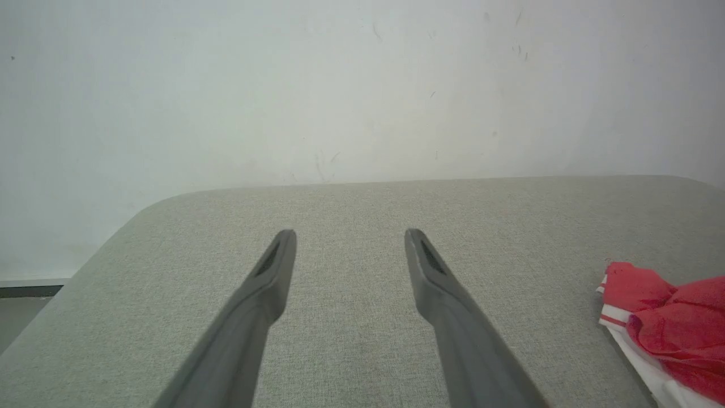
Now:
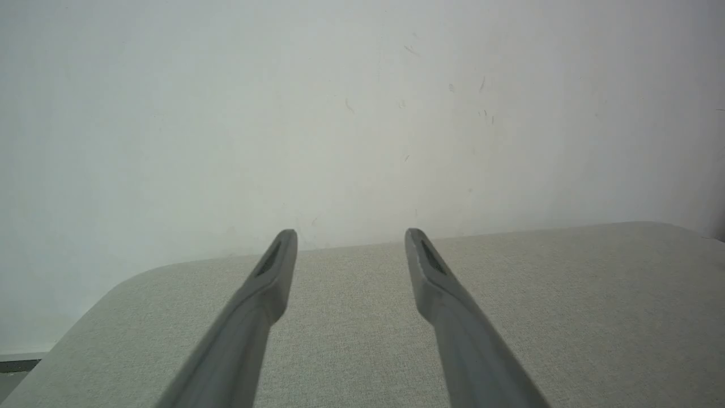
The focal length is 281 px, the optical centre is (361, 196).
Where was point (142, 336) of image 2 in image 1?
[178, 245]
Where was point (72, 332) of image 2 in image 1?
[107, 244]
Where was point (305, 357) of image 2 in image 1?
[337, 263]
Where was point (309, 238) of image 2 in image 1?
[327, 175]
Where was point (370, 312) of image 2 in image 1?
[397, 231]
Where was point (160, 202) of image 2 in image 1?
[180, 131]
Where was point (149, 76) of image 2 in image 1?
out of view
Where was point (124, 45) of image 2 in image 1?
out of view
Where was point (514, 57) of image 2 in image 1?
out of view
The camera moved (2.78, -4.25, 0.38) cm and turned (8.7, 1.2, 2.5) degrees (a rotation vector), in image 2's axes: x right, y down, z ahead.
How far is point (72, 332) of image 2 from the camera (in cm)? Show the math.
Match in image 1: (107, 244)
Lens distortion: too large to triangulate
Depth by eye ≈ 33.7 cm
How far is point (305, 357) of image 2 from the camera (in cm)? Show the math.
Match in image 1: (337, 263)
Lens distortion: small
Corrected for the turn = (337, 263) rotated by (-8.7, -1.2, -2.5) degrees = (334, 312)
Shift in y = 312 − 357 = -45 px
Pixels from centre = 312 − 196 = 116 px
Depth = (focal length × move down − pixels from centre × move ahead) ÷ shift = (281 × (-4.25) − 116 × 0.38) ÷ (-45) = (-1194.25 − 44.08) ÷ (-45) = -1238.33 ÷ (-45) = 27.5 cm
